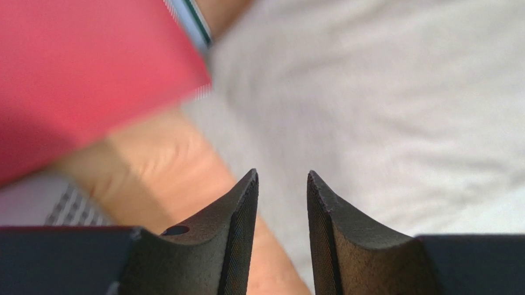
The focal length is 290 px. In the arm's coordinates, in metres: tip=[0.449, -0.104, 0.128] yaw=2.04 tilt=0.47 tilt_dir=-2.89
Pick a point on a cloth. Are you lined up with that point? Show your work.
Cloth: at (387, 77)
Where the gripper would land: (269, 109)
Offset right in the image ≈ 0.104 m
Offset up in the image ≈ 0.027 m
Image right, in the arm's axes = (cos(yaw), sin(yaw)) = (cos(2.04), sin(2.04)) = (-0.452, 0.892)
Image up, in the arm's axes = (-sin(yaw), cos(yaw)) = (-0.892, -0.452)
Move = offset right · image right + offset up · image up = 0.104 · (-0.452, 0.892) + 0.027 · (-0.892, -0.452) = (-0.071, 0.081) m
Target = tip + move = (0.449, -0.104) + (-0.071, 0.081) = (0.378, -0.023) m
Length of the move = √((-0.071)² + 0.081²) = 0.108 m
Lined up (within 0.02 m)? 0.108 ≥ 0.02, so no
